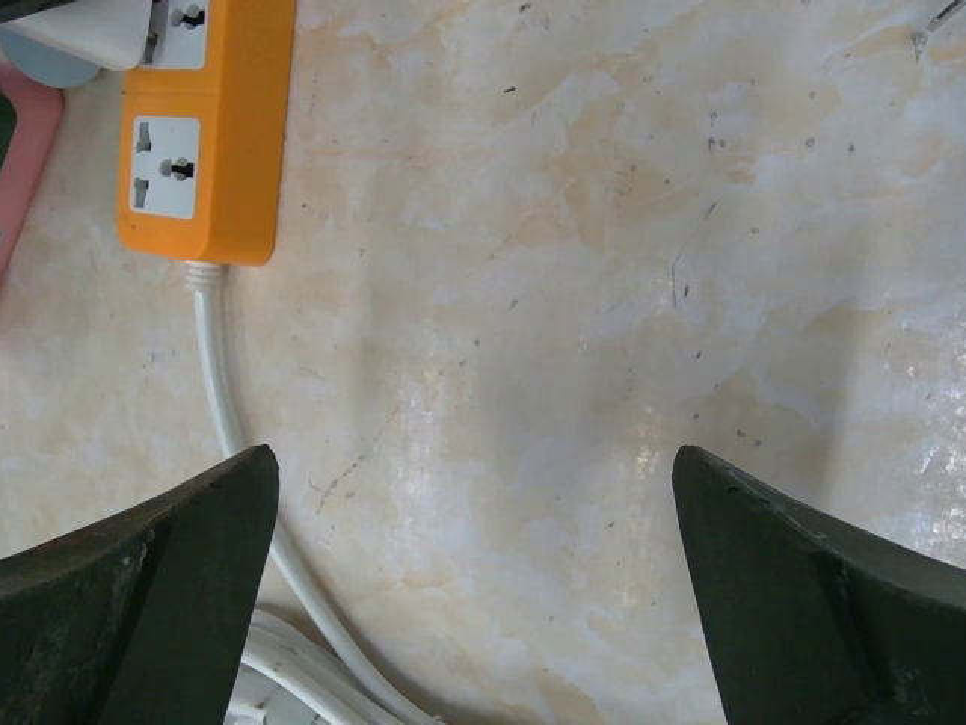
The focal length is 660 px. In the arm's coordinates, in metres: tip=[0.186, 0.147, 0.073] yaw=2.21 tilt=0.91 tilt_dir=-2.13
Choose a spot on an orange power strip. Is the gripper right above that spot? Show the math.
Orange power strip: pixel (207, 89)
Going straight down, the gripper lands at: (566, 424)
Gap right in the image ≈ -0.112 m
Gap up in the image ≈ 0.109 m
Image right, in the arm's axes = (cos(yaw), sin(yaw)) = (cos(2.21), sin(2.21)) = (-0.597, 0.803)
Image up, in the arm's axes = (-sin(yaw), cos(yaw)) = (-0.803, -0.597)
Move = gap right * image right + gap up * image up = -0.112 * (-0.597, 0.803) + 0.109 * (-0.803, -0.597) = (-0.021, -0.155) m
Goal = tip + move = (0.186, 0.147) + (-0.021, -0.155) = (0.165, -0.008) m
Distance to move = sqrt((-0.021)^2 + (-0.155)^2) = 0.156 m
Lined up (within 0.02 m)? 0.156 >= 0.02, so no
